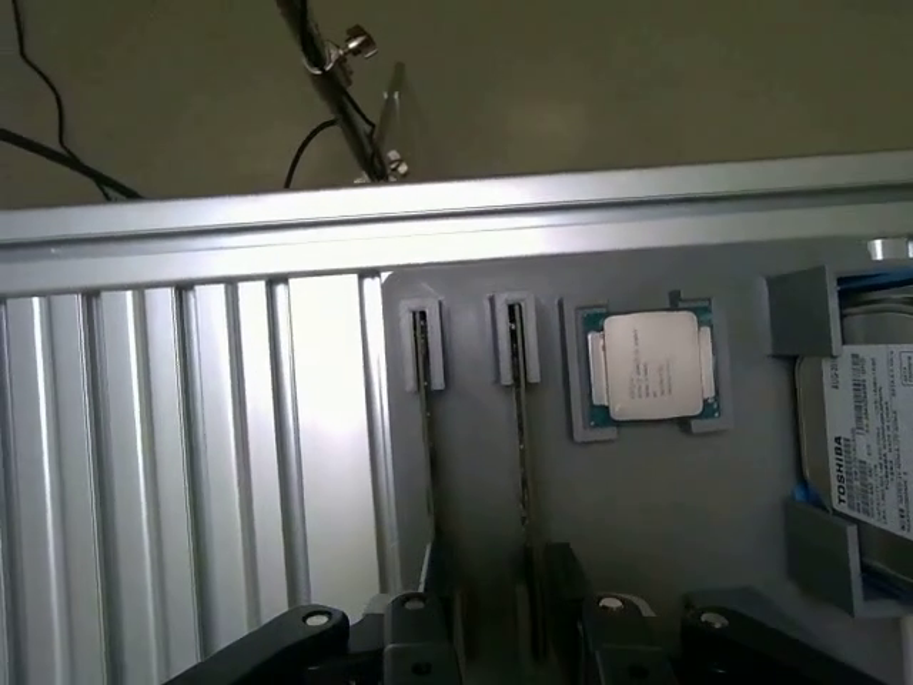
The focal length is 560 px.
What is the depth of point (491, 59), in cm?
112.0
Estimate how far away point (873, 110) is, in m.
1.119
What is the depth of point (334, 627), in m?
0.091
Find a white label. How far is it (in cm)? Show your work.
Position in the image: (870, 378)
Endpoints: (868, 346), (868, 521)
Span in the image = 521 - 346 = 175 px
Actual span ≈ 6.1 cm
Distance from the camera = focal length * actual span / span in the image = 560 * 6.1 / 175 = 19.5 cm
